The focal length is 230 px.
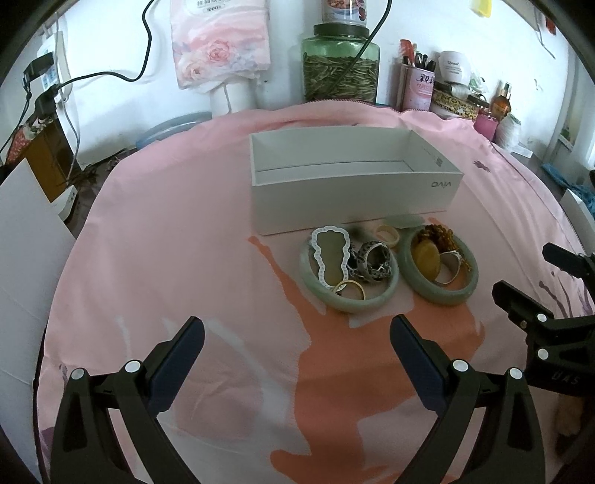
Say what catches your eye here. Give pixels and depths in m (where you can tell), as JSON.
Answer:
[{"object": "cream ring", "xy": [386, 235]}, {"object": "open white box", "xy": [353, 201], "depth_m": 0.163}, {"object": "green jar", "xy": [340, 71], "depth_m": 0.245}, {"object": "gold ring", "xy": [351, 290]}, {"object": "pale pendant", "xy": [331, 257], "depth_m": 0.146}, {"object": "tissue pack", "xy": [219, 45]}]

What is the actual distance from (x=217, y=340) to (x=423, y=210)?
19.7cm

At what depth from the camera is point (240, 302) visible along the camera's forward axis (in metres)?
0.141

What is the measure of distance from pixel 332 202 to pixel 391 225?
0.056m

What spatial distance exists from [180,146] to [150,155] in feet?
0.144

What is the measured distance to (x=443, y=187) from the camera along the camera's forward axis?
0.549ft

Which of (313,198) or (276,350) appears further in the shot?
(313,198)

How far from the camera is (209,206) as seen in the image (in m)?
0.199

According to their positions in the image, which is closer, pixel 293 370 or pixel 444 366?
pixel 444 366

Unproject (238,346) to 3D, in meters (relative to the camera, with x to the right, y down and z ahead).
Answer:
(-0.035, 0.055, 0.123)

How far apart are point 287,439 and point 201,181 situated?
241 mm

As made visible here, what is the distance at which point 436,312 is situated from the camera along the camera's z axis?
5.17 inches

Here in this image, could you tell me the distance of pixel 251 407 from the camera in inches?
3.98

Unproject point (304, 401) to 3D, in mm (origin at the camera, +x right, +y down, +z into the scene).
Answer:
(3, 79, 104)

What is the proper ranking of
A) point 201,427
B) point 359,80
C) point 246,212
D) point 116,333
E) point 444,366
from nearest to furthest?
point 444,366 → point 201,427 → point 116,333 → point 246,212 → point 359,80

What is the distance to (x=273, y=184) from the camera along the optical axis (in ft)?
0.456

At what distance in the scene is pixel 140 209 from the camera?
0.203 metres

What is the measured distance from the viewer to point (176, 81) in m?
0.278
